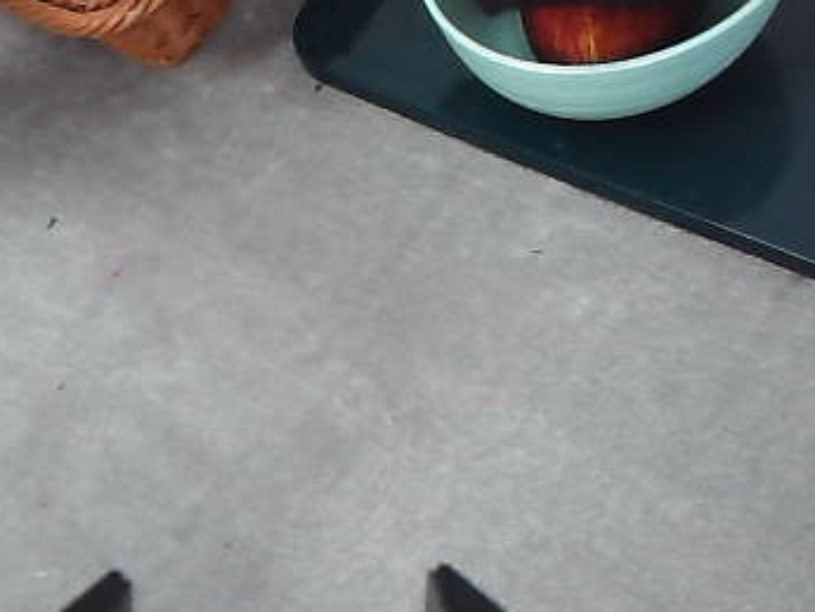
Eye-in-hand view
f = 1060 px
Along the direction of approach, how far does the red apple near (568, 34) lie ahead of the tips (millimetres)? 251
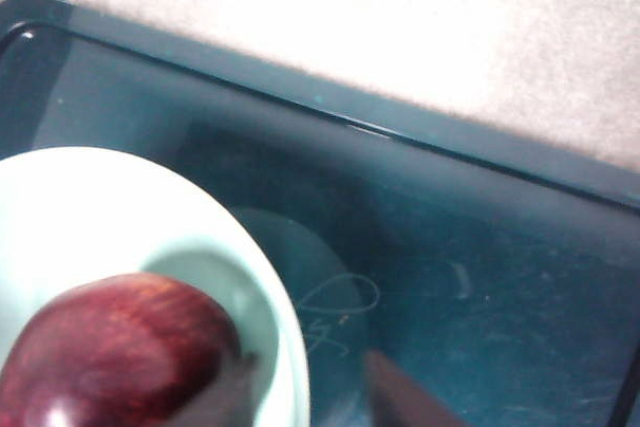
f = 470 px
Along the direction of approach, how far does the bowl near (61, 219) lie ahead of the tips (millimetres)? 20
